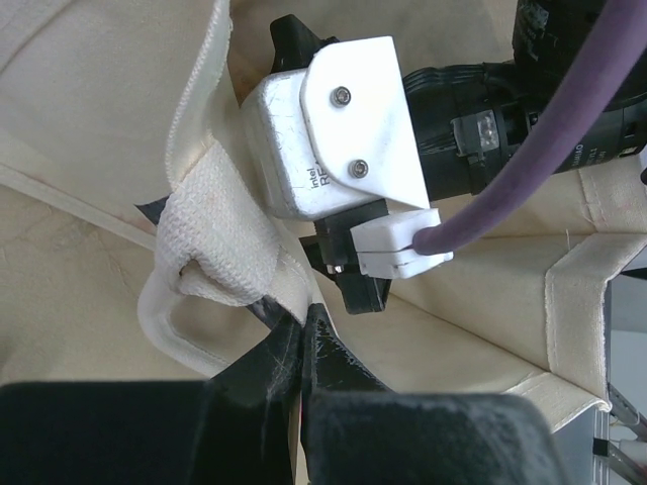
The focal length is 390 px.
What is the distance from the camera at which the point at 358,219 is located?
0.402 ft

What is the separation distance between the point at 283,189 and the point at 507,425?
0.297ft

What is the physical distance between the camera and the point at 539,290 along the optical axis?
0.783 feet

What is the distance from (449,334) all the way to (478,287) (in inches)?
1.74

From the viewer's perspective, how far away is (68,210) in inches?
11.24

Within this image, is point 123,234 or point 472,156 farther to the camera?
point 123,234

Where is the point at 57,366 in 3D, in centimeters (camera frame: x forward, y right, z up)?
(26.7, -18.7, -8.3)

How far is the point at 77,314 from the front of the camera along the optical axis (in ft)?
0.917

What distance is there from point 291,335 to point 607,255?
20.8 centimetres

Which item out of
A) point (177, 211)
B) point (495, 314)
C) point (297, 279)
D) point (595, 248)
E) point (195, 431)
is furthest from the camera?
point (495, 314)

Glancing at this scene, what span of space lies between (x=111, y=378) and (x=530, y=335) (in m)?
0.292

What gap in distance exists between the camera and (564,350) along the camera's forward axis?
0.745 feet

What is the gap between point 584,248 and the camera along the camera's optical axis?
0.786 ft

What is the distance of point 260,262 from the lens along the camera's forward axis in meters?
0.120

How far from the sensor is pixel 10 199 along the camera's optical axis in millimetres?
268

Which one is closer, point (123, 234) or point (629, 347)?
point (123, 234)

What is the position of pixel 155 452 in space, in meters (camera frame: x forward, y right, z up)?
(0.029, -0.013, -0.016)

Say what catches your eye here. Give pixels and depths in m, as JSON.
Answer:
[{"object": "woven loop handle", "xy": [217, 253], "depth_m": 0.107}]
